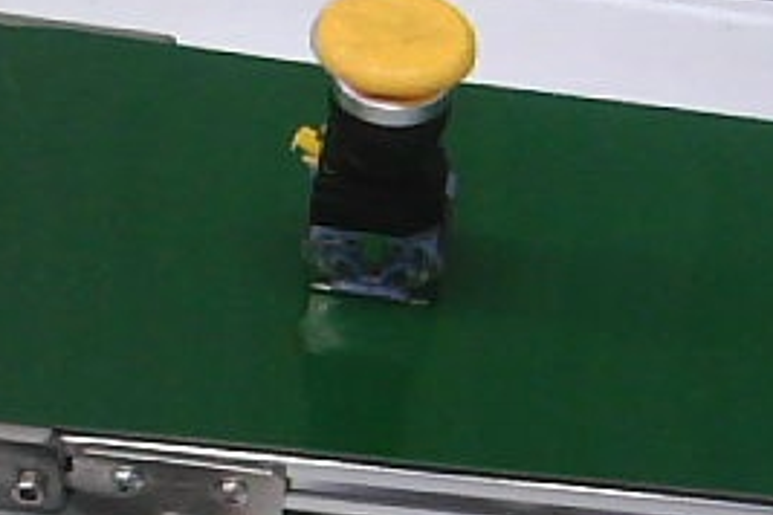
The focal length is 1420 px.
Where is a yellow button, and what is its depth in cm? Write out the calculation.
Location: (398, 41)
Endpoints: (314, 44), (473, 44)
Size in the image = 473 - 314 = 159 px
True size ~ 3.7 cm
Distance from the camera = focal length * true size / size in the image = 1420 * 3.7 / 159 = 33.0 cm
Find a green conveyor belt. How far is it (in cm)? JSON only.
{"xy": [725, 308], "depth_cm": 38.4}
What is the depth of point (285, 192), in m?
0.391
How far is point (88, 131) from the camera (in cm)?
39.7
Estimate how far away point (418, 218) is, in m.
0.350
